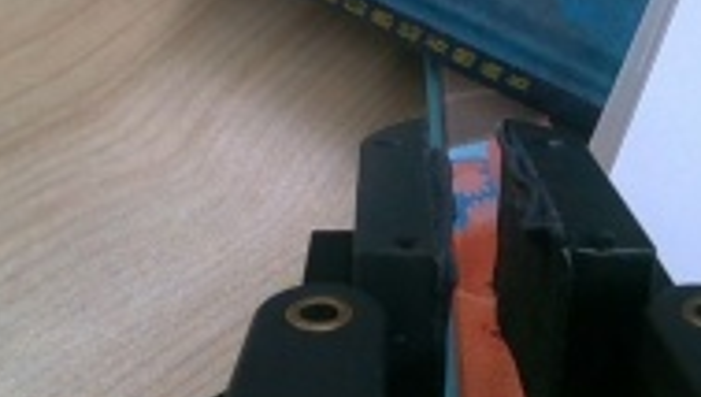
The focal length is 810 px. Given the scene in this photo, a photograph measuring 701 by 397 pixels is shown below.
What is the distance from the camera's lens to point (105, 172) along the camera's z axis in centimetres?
14.0

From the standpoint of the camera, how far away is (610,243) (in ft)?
0.235

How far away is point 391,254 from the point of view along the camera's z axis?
74mm

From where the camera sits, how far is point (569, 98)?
0.127 metres

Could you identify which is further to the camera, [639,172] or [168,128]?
[168,128]

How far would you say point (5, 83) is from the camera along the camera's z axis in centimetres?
14.3

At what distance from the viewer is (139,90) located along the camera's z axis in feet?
0.478

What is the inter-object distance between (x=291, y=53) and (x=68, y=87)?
0.040 metres

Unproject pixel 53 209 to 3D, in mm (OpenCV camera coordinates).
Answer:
(-49, 2, 136)

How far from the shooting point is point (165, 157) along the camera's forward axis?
5.61 inches

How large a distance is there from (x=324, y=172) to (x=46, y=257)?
1.92 inches

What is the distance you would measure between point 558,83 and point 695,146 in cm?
2.6

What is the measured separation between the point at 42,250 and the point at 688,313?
0.103 metres

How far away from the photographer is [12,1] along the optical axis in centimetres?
14.8

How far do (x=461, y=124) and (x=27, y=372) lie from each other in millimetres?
78

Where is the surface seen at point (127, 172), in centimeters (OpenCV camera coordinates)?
(-3.8, -0.5, 14.0)

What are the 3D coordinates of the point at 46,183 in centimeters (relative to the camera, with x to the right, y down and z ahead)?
(-5.1, -0.3, 13.8)

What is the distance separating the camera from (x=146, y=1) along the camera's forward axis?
15.2 cm

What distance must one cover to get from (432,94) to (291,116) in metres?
0.027
